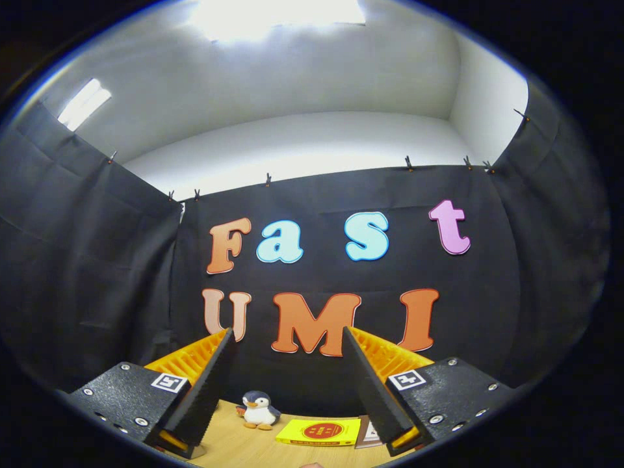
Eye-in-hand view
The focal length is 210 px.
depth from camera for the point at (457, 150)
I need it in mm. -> Maybe 1407 millimetres.
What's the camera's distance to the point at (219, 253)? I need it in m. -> About 1.053 metres from the camera.
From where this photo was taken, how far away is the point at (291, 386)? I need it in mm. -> Roughly 673 millimetres from the viewpoint.
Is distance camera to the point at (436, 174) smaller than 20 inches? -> nope
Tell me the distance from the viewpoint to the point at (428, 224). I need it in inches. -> It's about 32.7 inches away.
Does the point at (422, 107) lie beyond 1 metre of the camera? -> yep
